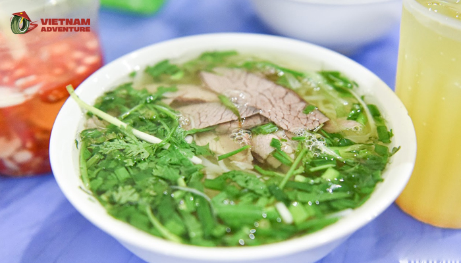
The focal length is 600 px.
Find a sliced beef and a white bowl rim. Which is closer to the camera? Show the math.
Sliced beef: at (265, 97), depth ≈ 37.5 cm
White bowl rim: at (231, 254), depth ≈ 26.3 cm
Depths: 26.3 < 37.5
Closer: white bowl rim
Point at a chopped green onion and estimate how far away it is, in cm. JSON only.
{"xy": [292, 168], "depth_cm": 31.8}
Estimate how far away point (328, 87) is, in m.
0.39
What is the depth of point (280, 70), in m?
0.41
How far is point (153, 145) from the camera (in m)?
0.33
